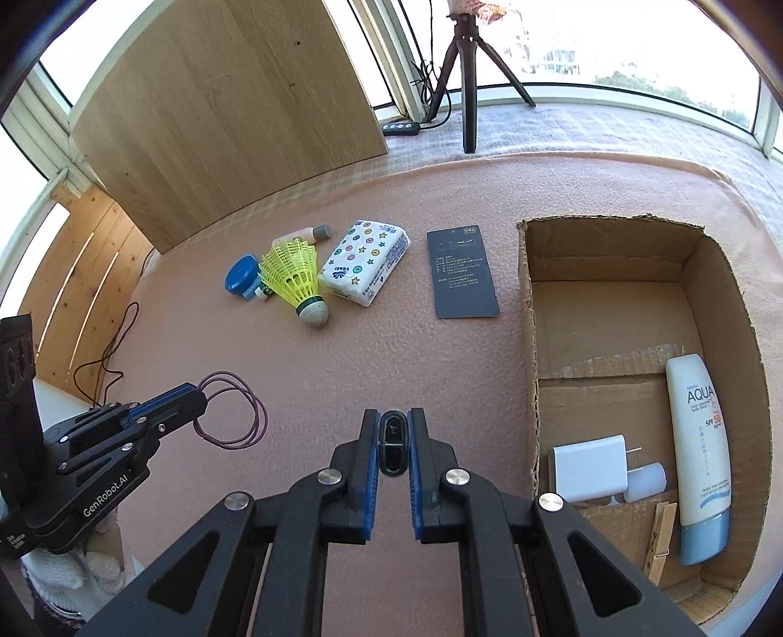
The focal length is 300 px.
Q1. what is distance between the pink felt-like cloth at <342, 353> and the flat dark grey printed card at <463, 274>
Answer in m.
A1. My estimate is 0.120 m.

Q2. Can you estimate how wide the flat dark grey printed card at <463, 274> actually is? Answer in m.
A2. 0.049 m

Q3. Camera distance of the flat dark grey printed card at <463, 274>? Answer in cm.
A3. The depth is 24.1 cm.

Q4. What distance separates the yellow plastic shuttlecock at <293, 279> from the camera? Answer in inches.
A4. It's 10.0 in away.

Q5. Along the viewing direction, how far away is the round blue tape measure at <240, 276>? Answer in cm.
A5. Somewhere near 31.4 cm.

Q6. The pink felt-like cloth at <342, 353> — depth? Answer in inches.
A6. The depth is 9.8 in.

